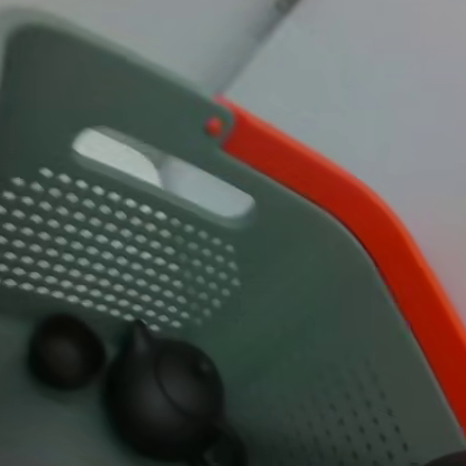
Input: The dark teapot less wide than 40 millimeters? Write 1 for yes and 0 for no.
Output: 0
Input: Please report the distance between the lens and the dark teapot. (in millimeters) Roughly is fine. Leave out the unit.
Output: 388
